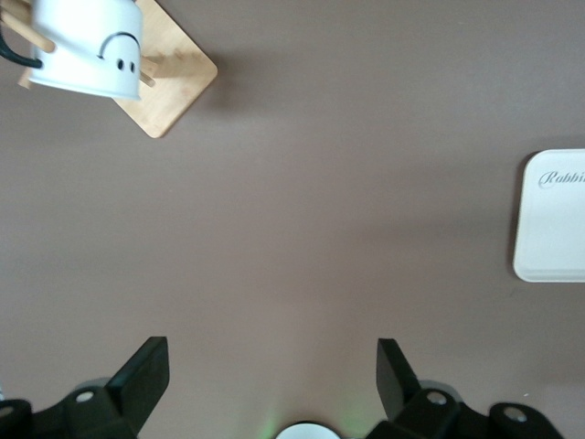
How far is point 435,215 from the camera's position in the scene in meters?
0.59

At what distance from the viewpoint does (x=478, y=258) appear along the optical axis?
1.985 feet

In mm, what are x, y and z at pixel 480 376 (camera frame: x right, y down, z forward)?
(345, 286, 656)

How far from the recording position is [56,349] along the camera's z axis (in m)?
0.72

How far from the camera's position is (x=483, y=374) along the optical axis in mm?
654

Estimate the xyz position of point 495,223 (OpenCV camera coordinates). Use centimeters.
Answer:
(33.5, 0.0, 58.9)

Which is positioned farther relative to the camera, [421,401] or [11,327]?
[11,327]

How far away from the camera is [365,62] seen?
54.9 cm

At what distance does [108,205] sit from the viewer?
0.64 metres

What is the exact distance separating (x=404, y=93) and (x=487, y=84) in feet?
0.41

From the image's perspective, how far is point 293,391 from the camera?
2.282 feet

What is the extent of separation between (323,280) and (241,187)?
219 mm

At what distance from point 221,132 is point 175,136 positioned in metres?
0.08

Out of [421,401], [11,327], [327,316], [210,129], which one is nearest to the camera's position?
[421,401]

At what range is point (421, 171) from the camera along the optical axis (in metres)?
0.58

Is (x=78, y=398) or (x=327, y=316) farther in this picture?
(x=327, y=316)

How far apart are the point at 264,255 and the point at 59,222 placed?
38.7 centimetres
